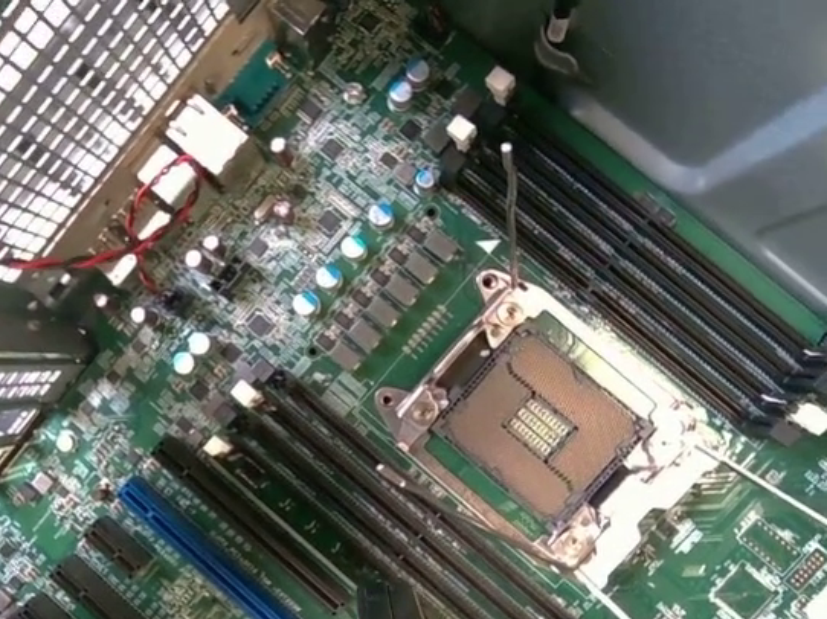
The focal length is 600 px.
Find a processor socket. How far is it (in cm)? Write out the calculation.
Location: (545, 429)
Edges: (470, 511), (619, 342)
Size in pixels = √((619 − 470)² + (511 − 342)²) = 225 px
True size ≈ 8.1 cm
Distance = focal length × true size / size in pixels = 600 × 8.1 / 225 = 21.6 cm
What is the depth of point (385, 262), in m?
0.220
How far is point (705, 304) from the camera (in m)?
0.207
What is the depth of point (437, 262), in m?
0.218
